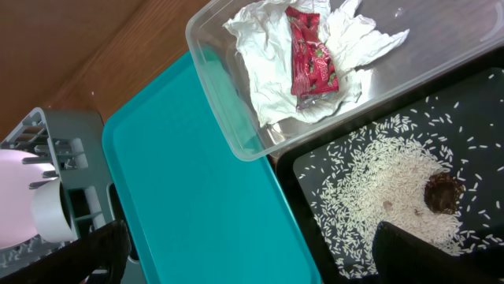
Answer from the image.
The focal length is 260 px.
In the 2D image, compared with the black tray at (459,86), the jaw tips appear lower.
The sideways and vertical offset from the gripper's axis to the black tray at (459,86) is 8.7 in right and 0.5 in up.
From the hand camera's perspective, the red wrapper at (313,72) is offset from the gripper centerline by 0.9 in up.
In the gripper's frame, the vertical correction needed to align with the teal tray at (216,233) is 8.9 in down.
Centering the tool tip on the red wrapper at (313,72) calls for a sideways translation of 2.8 in right.
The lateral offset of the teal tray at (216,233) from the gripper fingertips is 2.1 in left.
